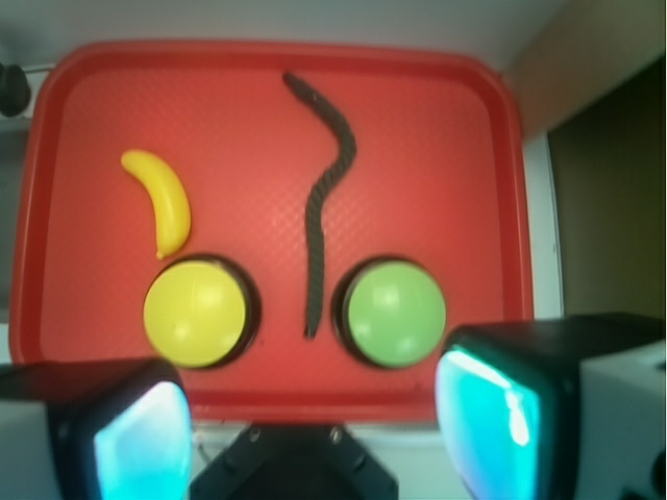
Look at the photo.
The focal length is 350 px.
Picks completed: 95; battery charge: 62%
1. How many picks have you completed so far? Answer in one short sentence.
I have completed 95 picks so far.
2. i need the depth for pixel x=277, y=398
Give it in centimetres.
It's 25.7 cm away.
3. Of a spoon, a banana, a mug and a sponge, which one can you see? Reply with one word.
Banana
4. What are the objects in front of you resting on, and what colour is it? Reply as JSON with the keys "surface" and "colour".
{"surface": "tray", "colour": "red"}
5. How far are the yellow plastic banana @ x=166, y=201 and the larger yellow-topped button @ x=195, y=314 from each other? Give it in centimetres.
Straight line: 8.8 cm.
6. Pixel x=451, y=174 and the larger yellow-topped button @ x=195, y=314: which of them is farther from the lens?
Farther: pixel x=451, y=174
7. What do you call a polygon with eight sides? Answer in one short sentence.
A polygon with eight sides is called an octagon.
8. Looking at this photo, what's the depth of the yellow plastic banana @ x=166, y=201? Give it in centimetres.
Close to 25.4 cm.
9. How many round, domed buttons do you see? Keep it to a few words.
Two round buttons
